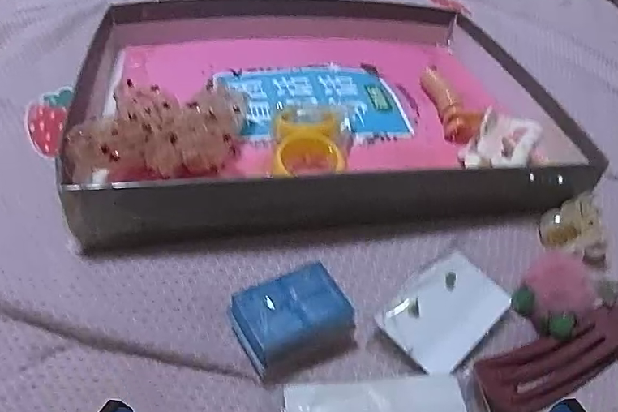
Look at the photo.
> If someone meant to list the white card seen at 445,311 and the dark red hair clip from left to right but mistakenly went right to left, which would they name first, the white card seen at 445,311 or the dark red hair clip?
The dark red hair clip
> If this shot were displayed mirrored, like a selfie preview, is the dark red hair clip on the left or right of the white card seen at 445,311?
Left
